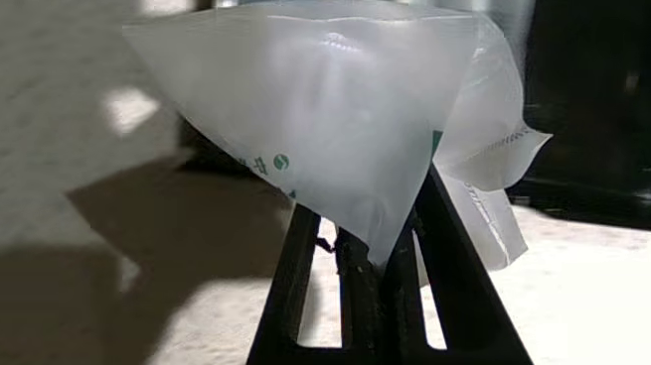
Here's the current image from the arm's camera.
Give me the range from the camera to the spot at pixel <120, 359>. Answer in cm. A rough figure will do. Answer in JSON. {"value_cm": 25}
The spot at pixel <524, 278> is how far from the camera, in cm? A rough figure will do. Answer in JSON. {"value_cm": 29}
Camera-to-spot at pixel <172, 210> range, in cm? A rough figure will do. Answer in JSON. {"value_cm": 25}
